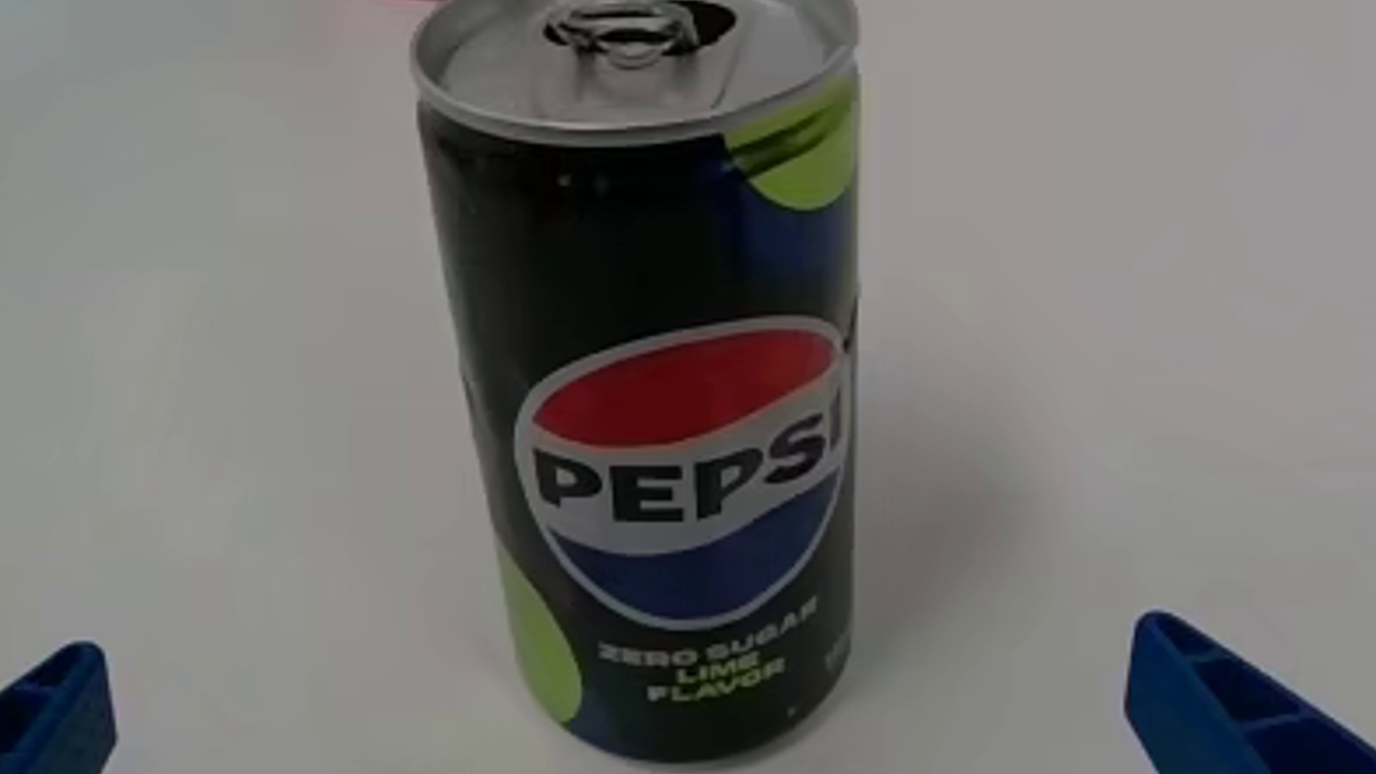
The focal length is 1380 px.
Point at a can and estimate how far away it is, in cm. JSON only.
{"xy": [645, 225], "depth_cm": 14.6}
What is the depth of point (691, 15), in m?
0.167
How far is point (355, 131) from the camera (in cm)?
37.7
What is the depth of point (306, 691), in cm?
21.4
